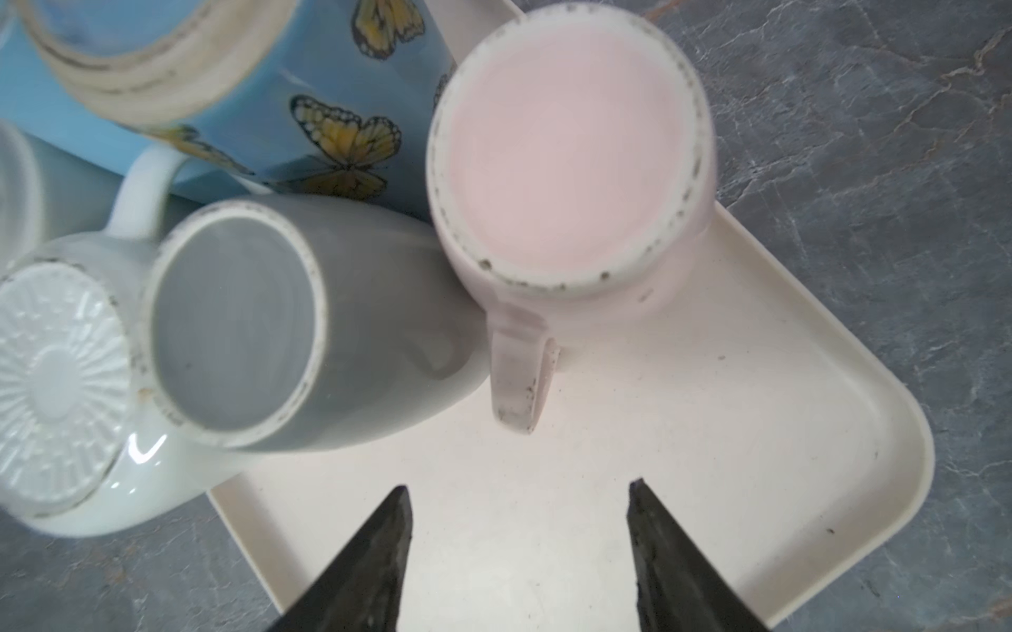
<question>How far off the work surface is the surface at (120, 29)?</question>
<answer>11.6 cm.</answer>
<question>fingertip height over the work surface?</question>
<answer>7.5 cm.</answer>
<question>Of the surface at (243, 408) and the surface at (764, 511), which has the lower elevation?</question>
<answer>The surface at (764, 511).</answer>
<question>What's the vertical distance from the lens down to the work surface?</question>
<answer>17.0 cm.</answer>
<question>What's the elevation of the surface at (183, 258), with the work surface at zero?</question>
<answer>10.5 cm.</answer>
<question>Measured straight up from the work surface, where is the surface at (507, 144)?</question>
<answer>10.4 cm.</answer>
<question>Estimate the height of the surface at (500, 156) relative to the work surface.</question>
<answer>10.4 cm.</answer>
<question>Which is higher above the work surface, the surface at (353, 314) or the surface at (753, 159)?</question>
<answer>The surface at (353, 314).</answer>
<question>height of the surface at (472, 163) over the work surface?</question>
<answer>10.4 cm.</answer>
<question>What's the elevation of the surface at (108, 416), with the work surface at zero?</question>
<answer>9.0 cm.</answer>
